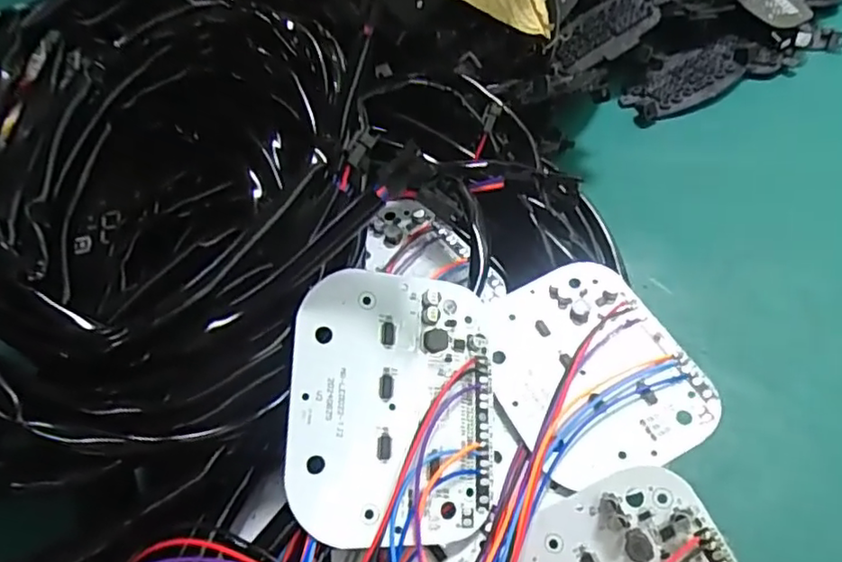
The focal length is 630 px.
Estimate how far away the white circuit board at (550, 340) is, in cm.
28.1
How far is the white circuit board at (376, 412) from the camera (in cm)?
24.6
